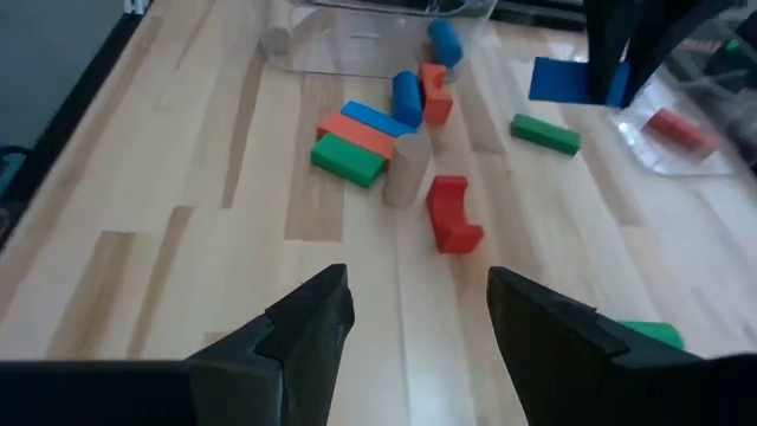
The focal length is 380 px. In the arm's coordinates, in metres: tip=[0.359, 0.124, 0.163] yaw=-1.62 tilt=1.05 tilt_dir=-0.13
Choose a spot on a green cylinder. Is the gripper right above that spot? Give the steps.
Green cylinder: at (666, 331)
Spot straight below the gripper: (363, 412)
Offset right in the image ≈ 0.217 m
Offset up in the image ≈ 0.054 m
Image right, in the arm's axes = (cos(yaw), sin(yaw)) = (cos(-1.62), sin(-1.62)) = (-0.049, -0.999)
Image up, in the arm's axes = (-sin(yaw), cos(yaw)) = (0.999, -0.049)
Move = offset right × image right + offset up × image up = 0.217 × (-0.049, -0.999) + 0.054 × (0.999, -0.049) = (0.043, -0.219) m
Goal = tip + move = (0.359, 0.124) + (0.043, -0.219) = (0.402, -0.095) m
Distance to move = √(0.043² + (-0.219)²) = 0.223 m
Lined up (within 0.02 m)? 0.223 ≥ 0.02, so no
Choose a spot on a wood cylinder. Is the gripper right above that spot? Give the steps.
Wood cylinder: at (411, 157)
Spot straight below the gripper: (363, 412)
Offset right in the image ≈ 0.024 m
Offset up in the image ≈ 0.163 m
Image right, in the arm's axes = (cos(yaw), sin(yaw)) = (cos(-1.62), sin(-1.62)) = (-0.049, -0.999)
Image up, in the arm's axes = (-sin(yaw), cos(yaw)) = (0.999, -0.049)
Move = offset right × image right + offset up × image up = 0.024 × (-0.049, -0.999) + 0.163 × (0.999, -0.049) = (0.162, -0.032) m
Goal = tip + move = (0.359, 0.124) + (0.162, -0.032) = (0.521, 0.092) m
Distance to move = √(0.162² + (-0.032)²) = 0.165 m
Lined up (within 0.02 m)? 0.165 ≥ 0.02, so no
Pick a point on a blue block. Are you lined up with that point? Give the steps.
Blue block: at (406, 84)
Spot straight below the gripper: (363, 412)
Offset right in the image ≈ 0.030 m
Offset up in the image ≈ 0.303 m
Image right, in the arm's axes = (cos(yaw), sin(yaw)) = (cos(-1.62), sin(-1.62)) = (-0.049, -0.999)
Image up, in the arm's axes = (-sin(yaw), cos(yaw)) = (0.999, -0.049)
Move = offset right × image right + offset up × image up = 0.030 × (-0.049, -0.999) + 0.303 × (0.999, -0.049) = (0.301, -0.045) m
Goal = tip + move = (0.359, 0.124) + (0.301, -0.045) = (0.660, 0.079) m
Distance to move = √(0.301² + (-0.045)²) = 0.304 m
Lined up (within 0.02 m)? 0.304 ≥ 0.02, so no
